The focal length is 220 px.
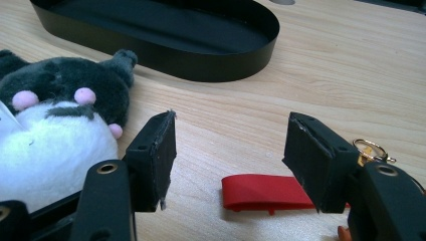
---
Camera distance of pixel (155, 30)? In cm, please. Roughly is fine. Approximately 26 cm.
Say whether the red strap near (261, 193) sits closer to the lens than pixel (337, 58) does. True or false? True.
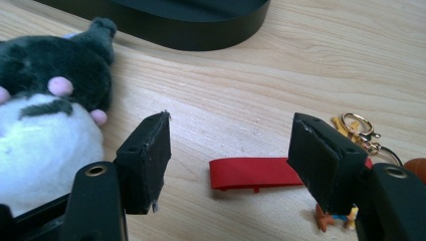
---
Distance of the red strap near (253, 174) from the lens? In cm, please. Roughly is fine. Approximately 13 cm.
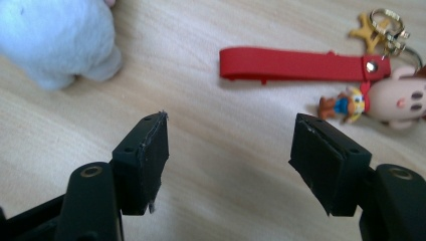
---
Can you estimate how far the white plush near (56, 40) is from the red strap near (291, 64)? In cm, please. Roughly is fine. Approximately 12 cm.
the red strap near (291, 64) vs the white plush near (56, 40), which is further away The red strap.
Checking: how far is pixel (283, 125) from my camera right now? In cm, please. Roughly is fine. Approximately 13 cm.
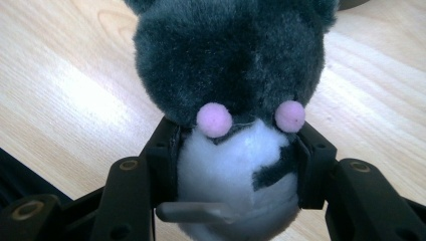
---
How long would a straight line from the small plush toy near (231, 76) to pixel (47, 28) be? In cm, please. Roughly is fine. Approximately 19 cm.
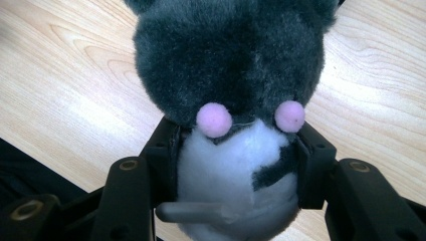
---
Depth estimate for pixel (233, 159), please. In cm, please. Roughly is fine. Approximately 7 cm.
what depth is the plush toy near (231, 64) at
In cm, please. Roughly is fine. Approximately 6 cm.
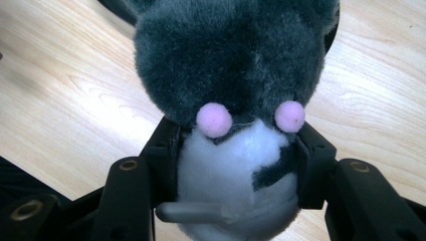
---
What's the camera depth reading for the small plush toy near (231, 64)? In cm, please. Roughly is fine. Approximately 6 cm.
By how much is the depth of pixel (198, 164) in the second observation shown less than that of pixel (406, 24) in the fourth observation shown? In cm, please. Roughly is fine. 3 cm.
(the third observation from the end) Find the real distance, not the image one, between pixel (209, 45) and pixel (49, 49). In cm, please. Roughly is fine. Approximately 18 cm.
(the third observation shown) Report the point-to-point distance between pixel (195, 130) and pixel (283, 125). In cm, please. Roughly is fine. Approximately 5 cm.
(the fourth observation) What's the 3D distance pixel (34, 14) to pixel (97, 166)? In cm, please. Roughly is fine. Approximately 13 cm.
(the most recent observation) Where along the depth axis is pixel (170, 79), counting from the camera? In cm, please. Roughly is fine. Approximately 7 cm.
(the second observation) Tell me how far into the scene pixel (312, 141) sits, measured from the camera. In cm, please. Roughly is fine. Approximately 8 cm.
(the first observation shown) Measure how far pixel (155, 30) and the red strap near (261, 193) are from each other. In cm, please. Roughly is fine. Approximately 23 cm.
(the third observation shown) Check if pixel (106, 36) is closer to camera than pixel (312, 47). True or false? True.
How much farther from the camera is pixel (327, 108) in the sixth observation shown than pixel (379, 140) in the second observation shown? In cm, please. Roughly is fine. 9 cm.
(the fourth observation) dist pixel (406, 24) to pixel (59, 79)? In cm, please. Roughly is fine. Approximately 28 cm.
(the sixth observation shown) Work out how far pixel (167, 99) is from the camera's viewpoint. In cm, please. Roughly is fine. Approximately 7 cm.
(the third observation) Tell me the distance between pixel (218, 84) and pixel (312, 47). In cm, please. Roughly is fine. Approximately 7 cm.
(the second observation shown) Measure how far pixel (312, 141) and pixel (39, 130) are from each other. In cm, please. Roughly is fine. Approximately 11 cm.
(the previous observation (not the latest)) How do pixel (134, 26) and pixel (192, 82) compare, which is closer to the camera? Pixel (192, 82).
